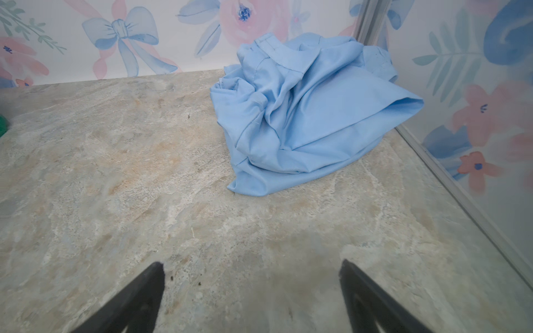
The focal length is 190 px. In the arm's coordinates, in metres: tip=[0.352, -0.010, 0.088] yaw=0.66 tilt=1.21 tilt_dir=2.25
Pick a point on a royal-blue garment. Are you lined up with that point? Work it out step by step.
Royal-blue garment: at (308, 103)
Where the gripper would land if it went straight down: (255, 300)
Gap right in the picture ≈ 0.069 m
Gap up in the picture ≈ 0.180 m
Picture right, in the arm's axes = (cos(yaw), sin(yaw)) = (cos(0.66), sin(0.66)) = (0.790, 0.613)
Picture up, in the arm's axes = (-sin(yaw), cos(yaw)) = (-0.613, 0.790)
Move = gap right × picture right + gap up × picture up = 0.069 × (0.790, 0.613) + 0.180 × (-0.613, 0.790) = (-0.056, 0.184) m
Goal = tip + move = (0.352, -0.010) + (-0.056, 0.184) = (0.296, 0.174) m
Length of the move = √((-0.056)² + 0.184²) = 0.192 m
Lined up (within 0.02 m)? 0.192 ≥ 0.02, so no
